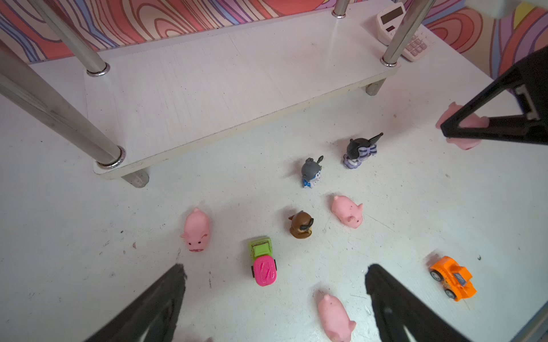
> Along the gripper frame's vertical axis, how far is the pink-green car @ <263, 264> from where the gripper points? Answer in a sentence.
The TCP, moving up or down in the gripper frame to center on the pink-green car @ <263, 264>, needs to go 104 mm down.
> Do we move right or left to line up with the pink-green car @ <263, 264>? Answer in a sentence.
Relative to my fingers, the pink-green car @ <263, 264> is on my left.
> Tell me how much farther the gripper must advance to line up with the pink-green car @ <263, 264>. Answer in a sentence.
Moving straight along its axis, the tool tip reaches the level of the pink-green car @ <263, 264> after 88 mm.
